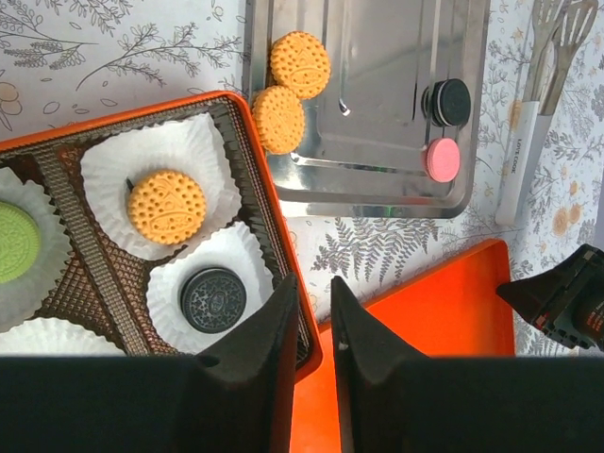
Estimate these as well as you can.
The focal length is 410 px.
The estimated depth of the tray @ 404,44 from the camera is 37.3 cm.
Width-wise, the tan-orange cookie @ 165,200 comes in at 4.7 cm.
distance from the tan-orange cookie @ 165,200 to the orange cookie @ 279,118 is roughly 9.9 cm
